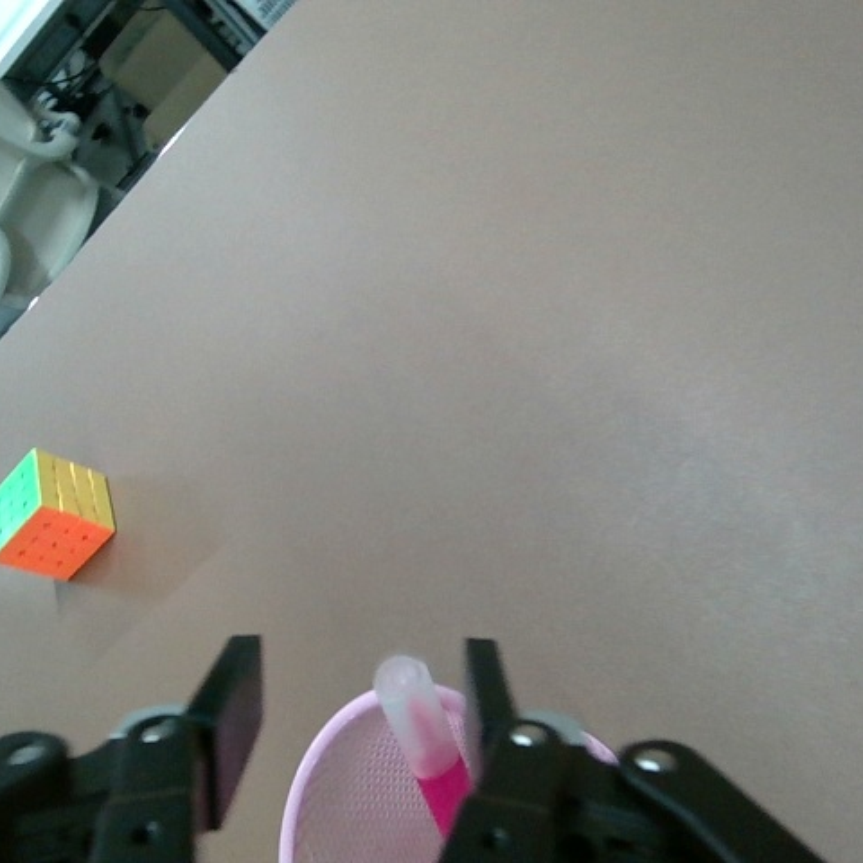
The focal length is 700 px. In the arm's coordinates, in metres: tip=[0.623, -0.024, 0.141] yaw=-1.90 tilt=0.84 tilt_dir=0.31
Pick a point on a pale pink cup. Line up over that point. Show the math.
Pale pink cup: at (311, 802)
Going straight down, the gripper lands at: (414, 717)
Offset right in the image ≈ -0.057 m
Offset up in the image ≈ -0.016 m
Image right, in the arm's axes = (cos(yaw), sin(yaw)) = (cos(-1.90), sin(-1.90)) = (-0.323, -0.946)
Image up, in the arm's axes = (-sin(yaw), cos(yaw)) = (0.946, -0.323)
Move = offset right × image right + offset up × image up = -0.057 × (-0.323, -0.946) + (-0.016) × (0.946, -0.323) = (0.003, 0.059) m
Target = tip + move = (0.623, -0.024) + (0.003, 0.059) = (0.626, 0.035) m
Length of the move = √(0.003² + 0.059²) = 0.059 m
Lined up before the move (within 0.02 m)? 0.059 ≥ 0.02, so no
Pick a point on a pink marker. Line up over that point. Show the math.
Pink marker: at (427, 756)
Going straight down, the gripper lands at: (414, 717)
Offset right in the image ≈ -0.004 m
Offset up in the image ≈ -0.008 m
Image right, in the arm's axes = (cos(yaw), sin(yaw)) = (cos(-1.90), sin(-1.90)) = (-0.323, -0.946)
Image up, in the arm's axes = (-sin(yaw), cos(yaw)) = (0.946, -0.323)
Move = offset right × image right + offset up × image up = -0.004 × (-0.323, -0.946) + (-0.008) × (0.946, -0.323) = (-0.006, 0.006) m
Target = tip + move = (0.623, -0.024) + (-0.006, 0.006) = (0.617, -0.018) m
Length of the move = √((-0.006)² + 0.006²) = 0.008 m
Lined up before the move (within 0.02 m)? 0.008 < 0.02, so yes
